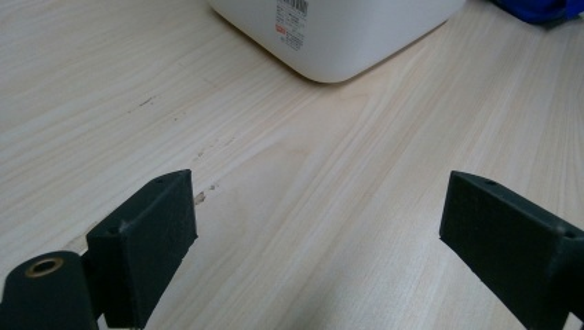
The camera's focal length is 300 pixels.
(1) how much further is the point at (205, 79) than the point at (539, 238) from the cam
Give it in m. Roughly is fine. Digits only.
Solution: 0.16
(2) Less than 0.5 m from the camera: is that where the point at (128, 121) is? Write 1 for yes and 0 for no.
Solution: 1
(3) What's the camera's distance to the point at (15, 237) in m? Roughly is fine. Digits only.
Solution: 0.14
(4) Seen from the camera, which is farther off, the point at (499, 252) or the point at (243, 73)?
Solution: point at (243, 73)
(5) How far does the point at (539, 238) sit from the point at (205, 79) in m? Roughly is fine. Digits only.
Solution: 0.21
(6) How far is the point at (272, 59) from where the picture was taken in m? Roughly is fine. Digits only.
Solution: 0.25
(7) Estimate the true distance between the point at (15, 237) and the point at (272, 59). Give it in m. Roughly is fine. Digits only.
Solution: 0.20
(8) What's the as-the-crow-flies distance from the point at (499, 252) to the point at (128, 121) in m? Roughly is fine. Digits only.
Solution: 0.20
